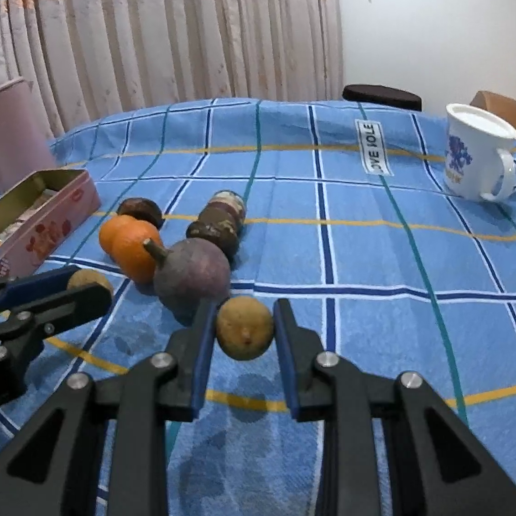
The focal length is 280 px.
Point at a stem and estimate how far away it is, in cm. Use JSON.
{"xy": [159, 253], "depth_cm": 15.8}
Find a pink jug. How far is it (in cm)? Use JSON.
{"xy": [15, 150], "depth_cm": 37.2}
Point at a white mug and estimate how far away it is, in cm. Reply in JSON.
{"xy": [471, 160], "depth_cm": 22.3}
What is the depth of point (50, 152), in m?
0.46
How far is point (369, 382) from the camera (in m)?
0.07
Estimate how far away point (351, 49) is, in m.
1.92
